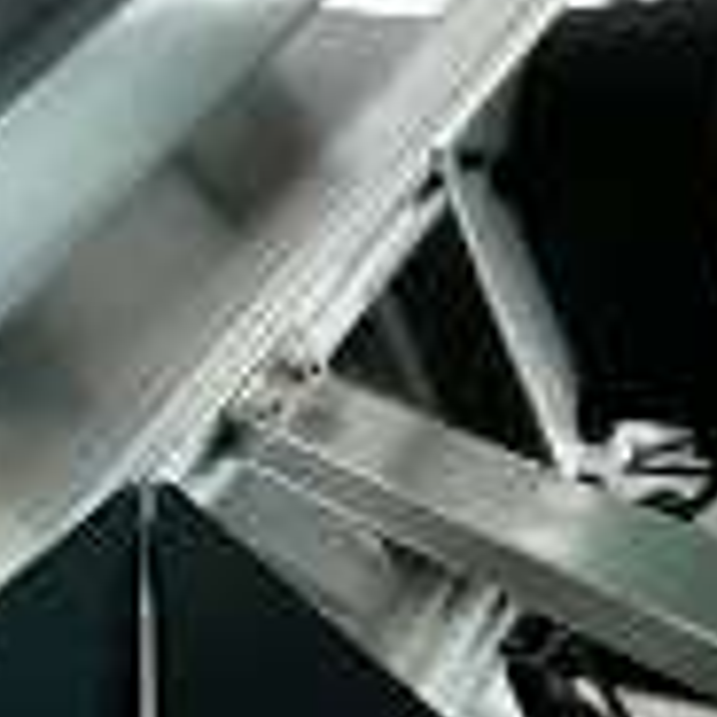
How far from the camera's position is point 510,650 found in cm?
62.6

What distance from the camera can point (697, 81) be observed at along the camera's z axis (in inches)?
22.70

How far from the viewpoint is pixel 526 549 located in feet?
1.351

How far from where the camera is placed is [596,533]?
418 mm

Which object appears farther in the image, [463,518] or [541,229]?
[541,229]

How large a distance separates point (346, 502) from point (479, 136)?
170 mm

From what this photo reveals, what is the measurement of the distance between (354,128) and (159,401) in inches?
4.83

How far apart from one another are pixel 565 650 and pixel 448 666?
5.9cm

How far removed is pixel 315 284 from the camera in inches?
21.10

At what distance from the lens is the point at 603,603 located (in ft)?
1.295

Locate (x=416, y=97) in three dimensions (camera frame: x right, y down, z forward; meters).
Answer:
(0.018, -0.083, 0.596)

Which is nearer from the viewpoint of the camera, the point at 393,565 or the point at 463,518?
the point at 463,518

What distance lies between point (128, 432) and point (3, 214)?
7.6cm

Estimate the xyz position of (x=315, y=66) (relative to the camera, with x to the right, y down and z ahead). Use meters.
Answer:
(-0.013, -0.088, 0.563)

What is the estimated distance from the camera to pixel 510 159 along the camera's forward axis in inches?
23.84

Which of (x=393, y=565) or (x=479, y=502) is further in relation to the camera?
(x=393, y=565)

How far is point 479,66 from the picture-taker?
602 mm

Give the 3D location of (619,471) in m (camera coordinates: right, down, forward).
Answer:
(0.090, 0.039, 0.667)

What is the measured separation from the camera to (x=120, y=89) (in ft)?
1.592

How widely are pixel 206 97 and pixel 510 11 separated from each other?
15.3 cm

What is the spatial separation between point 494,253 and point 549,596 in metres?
0.211
